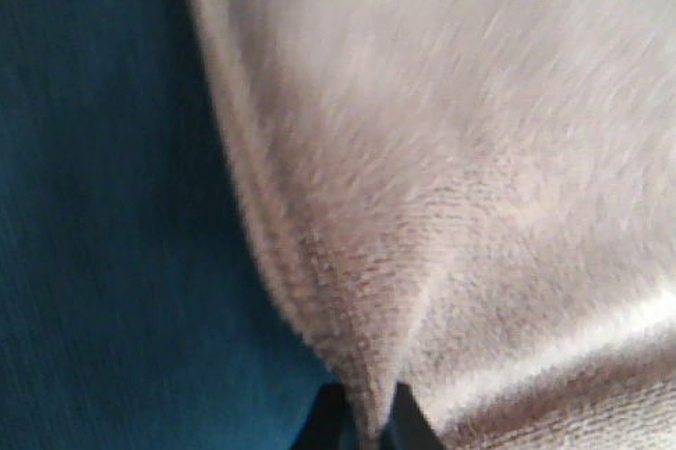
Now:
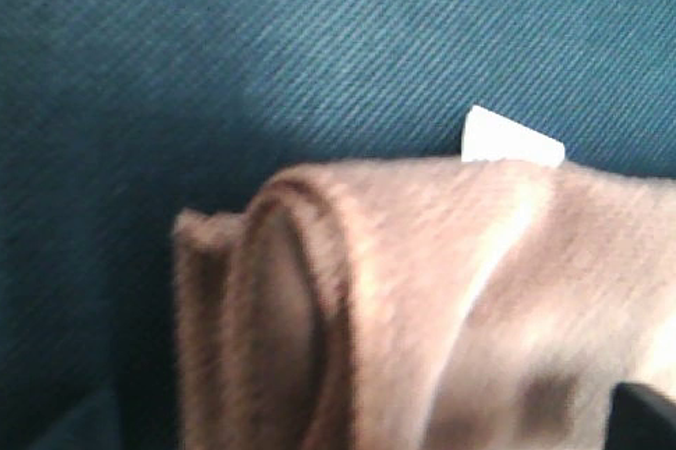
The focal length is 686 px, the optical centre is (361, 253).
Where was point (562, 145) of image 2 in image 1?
out of view
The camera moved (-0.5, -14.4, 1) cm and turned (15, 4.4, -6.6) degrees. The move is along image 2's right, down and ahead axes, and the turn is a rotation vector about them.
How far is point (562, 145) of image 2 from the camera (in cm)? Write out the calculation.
Same point in image 1: out of view, so can't triangulate
Depth by eye ~ 15.8 cm
